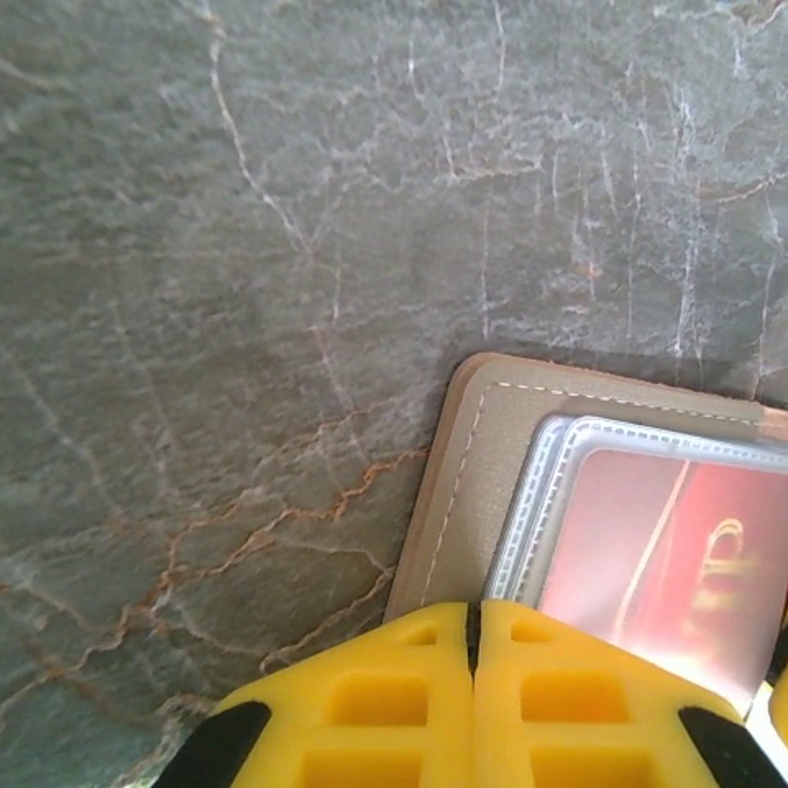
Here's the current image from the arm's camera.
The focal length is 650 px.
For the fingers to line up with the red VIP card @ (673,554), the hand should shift 32 millimetres right.
